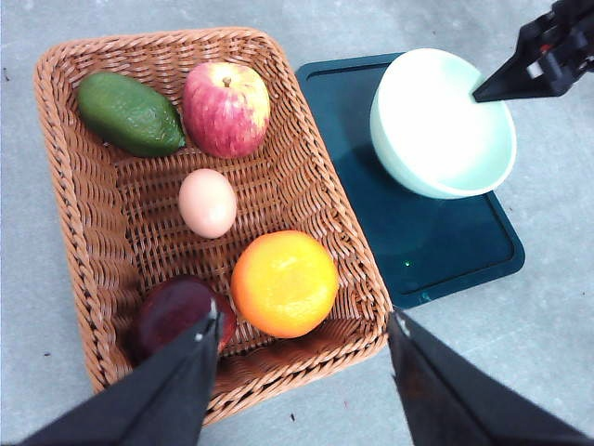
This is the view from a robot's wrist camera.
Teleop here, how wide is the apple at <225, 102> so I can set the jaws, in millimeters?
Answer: 68 mm
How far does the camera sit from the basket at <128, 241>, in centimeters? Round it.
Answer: 33 cm
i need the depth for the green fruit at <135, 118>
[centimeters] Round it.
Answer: 32 cm
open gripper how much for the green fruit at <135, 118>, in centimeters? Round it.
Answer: 5 cm
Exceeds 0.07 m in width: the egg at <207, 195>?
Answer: no
